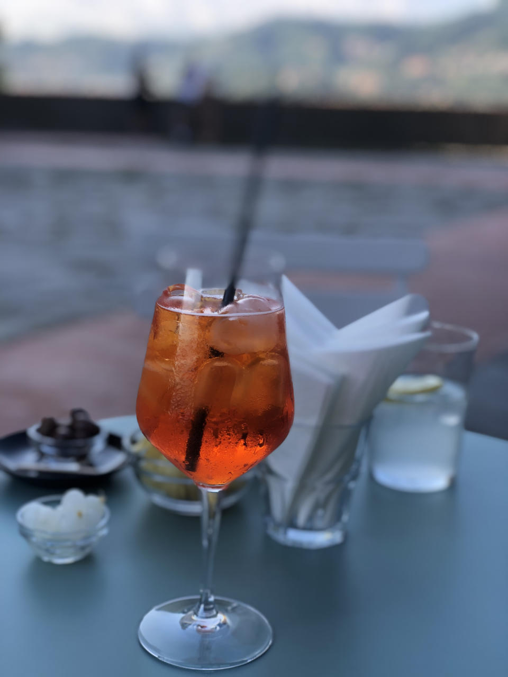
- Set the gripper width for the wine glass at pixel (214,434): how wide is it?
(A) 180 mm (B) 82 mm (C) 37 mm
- (B) 82 mm
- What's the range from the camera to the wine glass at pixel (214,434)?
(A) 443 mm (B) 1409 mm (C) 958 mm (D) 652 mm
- (D) 652 mm
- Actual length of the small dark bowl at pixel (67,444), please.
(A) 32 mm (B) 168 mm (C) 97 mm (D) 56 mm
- (D) 56 mm
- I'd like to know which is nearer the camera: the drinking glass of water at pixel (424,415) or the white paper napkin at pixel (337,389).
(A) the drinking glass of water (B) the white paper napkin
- (B) the white paper napkin
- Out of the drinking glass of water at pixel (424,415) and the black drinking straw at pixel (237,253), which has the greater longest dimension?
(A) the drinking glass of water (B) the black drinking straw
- (B) the black drinking straw
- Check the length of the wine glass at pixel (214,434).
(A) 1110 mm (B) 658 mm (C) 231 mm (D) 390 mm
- (C) 231 mm
